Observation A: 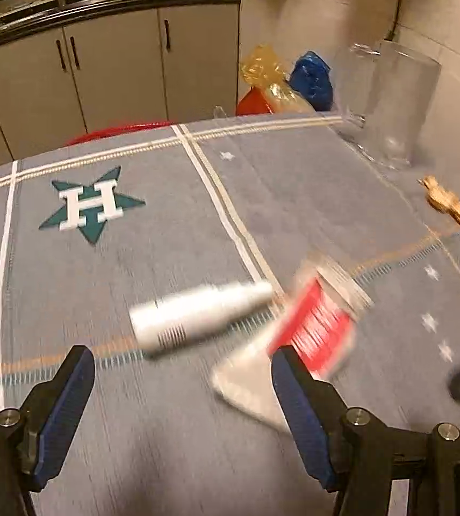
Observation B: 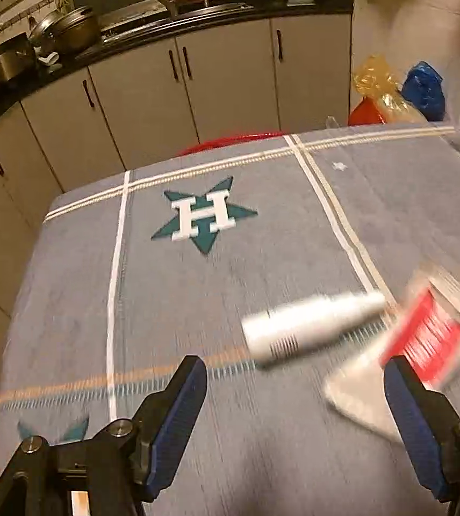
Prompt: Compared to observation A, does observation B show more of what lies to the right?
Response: no

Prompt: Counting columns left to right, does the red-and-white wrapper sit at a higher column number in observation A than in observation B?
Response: no

